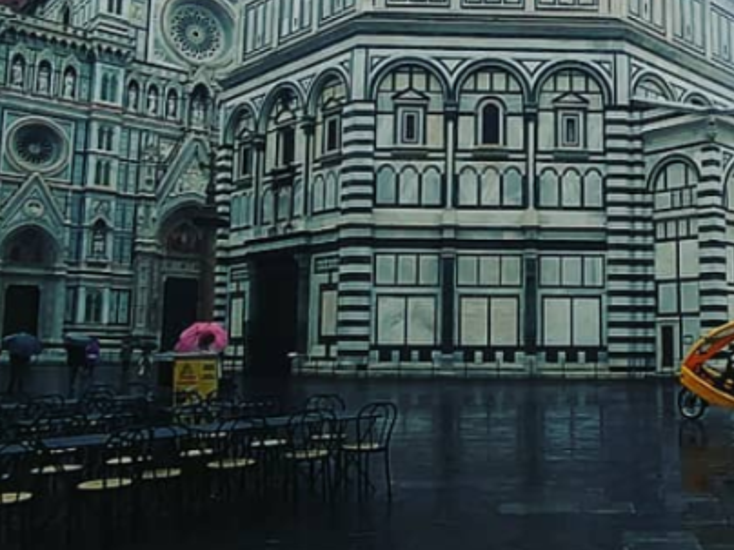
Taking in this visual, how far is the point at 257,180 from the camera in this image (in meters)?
36.7

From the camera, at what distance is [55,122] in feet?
190

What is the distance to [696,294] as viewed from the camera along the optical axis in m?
29.3

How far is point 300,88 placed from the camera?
3482cm

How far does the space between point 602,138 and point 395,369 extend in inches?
440

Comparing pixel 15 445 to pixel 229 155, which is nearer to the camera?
pixel 15 445

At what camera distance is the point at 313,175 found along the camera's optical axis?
111 ft

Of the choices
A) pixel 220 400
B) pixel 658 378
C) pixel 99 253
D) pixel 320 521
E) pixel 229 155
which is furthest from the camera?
pixel 99 253

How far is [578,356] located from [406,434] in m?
18.1

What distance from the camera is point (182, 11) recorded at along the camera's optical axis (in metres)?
63.4

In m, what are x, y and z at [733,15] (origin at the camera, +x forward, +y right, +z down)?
(38.34, 17.03, -12.14)

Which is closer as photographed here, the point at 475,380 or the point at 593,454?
the point at 593,454

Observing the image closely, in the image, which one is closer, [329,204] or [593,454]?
[593,454]

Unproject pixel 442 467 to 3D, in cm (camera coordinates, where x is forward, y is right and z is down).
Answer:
(1021, 91, 218)

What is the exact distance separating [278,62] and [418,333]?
1292 cm

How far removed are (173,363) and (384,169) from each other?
51.5ft

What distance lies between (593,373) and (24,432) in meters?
24.1

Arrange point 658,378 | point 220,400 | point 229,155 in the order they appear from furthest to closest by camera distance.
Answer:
point 229,155, point 658,378, point 220,400

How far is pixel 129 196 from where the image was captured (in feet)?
195

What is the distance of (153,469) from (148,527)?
103 cm

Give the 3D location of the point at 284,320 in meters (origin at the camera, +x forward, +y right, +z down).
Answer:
(34.73, -2.88, 1.66)

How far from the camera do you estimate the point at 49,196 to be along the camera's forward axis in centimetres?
5746

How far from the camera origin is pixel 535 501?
7.89m
